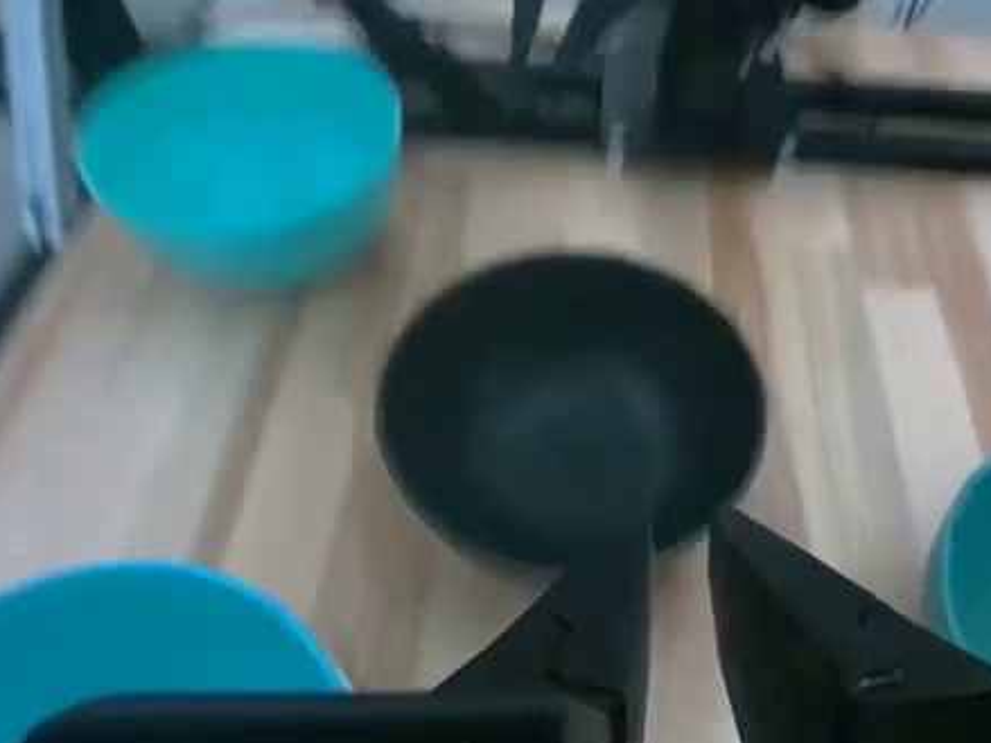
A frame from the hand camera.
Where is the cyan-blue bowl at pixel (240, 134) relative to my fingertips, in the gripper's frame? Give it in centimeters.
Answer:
left: 21.6; up: 5.7; forward: 33.7
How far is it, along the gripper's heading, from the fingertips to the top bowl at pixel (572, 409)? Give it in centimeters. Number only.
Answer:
23.2
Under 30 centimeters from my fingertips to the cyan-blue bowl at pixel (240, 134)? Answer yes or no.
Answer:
No.
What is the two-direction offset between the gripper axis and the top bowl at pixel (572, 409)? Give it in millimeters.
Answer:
left: 28; down: 67
